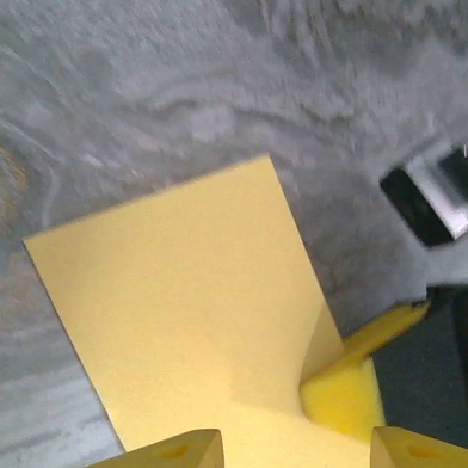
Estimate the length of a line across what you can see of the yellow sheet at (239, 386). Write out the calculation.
Actual size ~ 9.6 cm
Endpoints: (118, 434), (342, 346)
Apparent size = sqrt((342 - 118)**2 + (434 - 346)**2) = 241 px
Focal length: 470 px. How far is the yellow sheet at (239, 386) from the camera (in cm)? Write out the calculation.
Distance = focal length * actual size / apparent size = 470 * 9.6 / 241 = 18.7 cm
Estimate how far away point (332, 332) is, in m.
0.202
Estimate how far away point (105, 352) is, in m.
0.166
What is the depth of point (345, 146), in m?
0.255
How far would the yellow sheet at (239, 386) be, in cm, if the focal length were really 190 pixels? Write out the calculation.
Distance = focal length * actual size / apparent size = 190 * 9.6 / 241 = 7.6 cm
